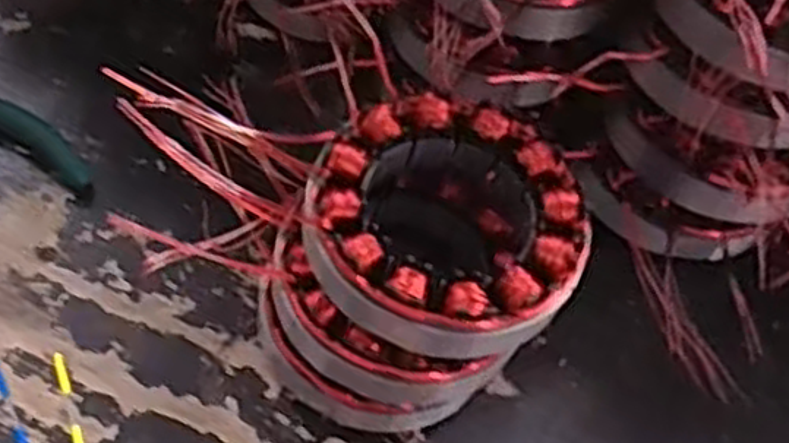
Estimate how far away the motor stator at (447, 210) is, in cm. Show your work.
Endpoints: (300, 227), (591, 227)
Physical size ≈ 9.4 cm
Apparent size = 591 - 300 = 291 px
Focal length ≈ 1000 px
Distance from the camera = focal length * physical size / apparent size = 1000 * 9.4 / 291 = 32.3 cm
